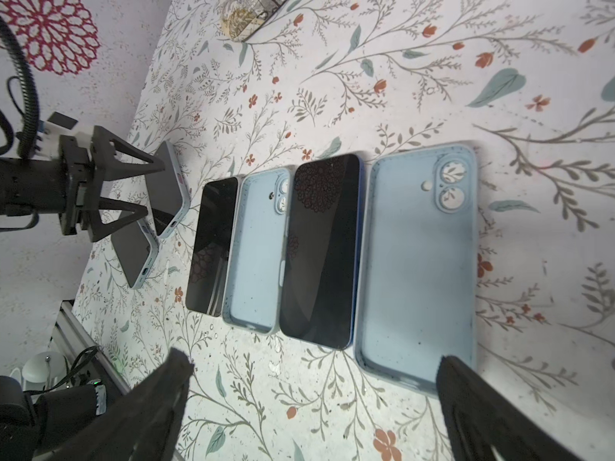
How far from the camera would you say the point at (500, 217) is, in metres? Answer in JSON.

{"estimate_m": 0.155}

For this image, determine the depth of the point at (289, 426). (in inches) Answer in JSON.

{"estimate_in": 8.3}

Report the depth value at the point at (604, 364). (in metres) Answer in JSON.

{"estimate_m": 0.120}

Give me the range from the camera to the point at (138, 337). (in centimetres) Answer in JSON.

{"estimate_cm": 36.9}

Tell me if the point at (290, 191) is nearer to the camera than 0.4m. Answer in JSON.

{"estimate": true}

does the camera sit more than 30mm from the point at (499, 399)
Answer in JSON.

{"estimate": true}

